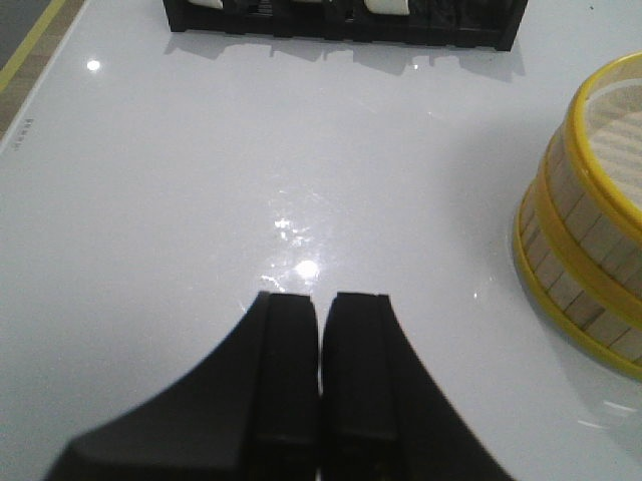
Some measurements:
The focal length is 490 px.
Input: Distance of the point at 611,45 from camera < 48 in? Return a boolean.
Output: true
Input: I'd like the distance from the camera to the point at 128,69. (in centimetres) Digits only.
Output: 54.6
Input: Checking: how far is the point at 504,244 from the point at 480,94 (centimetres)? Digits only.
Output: 18.9
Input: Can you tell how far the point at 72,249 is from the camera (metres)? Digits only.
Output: 0.410
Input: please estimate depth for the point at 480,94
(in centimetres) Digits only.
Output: 52.5
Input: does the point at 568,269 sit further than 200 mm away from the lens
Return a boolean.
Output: true
